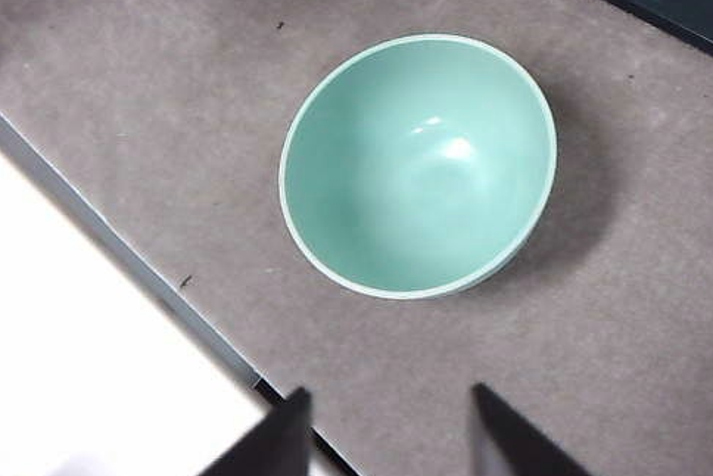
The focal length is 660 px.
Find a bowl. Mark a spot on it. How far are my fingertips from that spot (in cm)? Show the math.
Where the fingertips would meet: pixel (392, 408), depth ≈ 12.3 cm
Bowl: pixel (419, 162), depth ≈ 33.6 cm
Forward = object depth - fingertip depth = 33.6 - 12.3 = 21.3 cm
Right of the fingertips ≈ 1.5 cm
Down from the fingertips ≈ -7.3 cm
Distance = √(forward² + right² + down²) = √(21.3² + 1.5² + (-7.3)²) = 22.6 cm
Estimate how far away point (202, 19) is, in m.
0.406
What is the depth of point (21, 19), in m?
0.449
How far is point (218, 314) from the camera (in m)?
0.345
